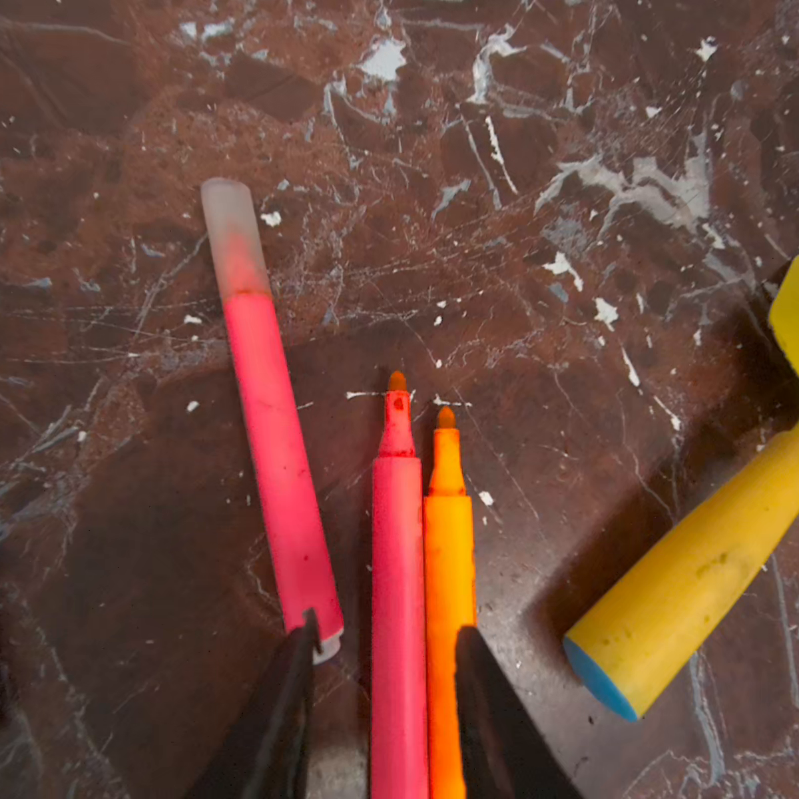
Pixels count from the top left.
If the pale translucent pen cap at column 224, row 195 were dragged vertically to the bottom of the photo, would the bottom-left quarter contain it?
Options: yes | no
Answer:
yes
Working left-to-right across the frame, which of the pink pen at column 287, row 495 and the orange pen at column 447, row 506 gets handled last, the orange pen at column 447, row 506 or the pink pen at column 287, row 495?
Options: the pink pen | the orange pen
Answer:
the orange pen
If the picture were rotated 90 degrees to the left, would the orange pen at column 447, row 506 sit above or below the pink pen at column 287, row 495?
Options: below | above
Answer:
above
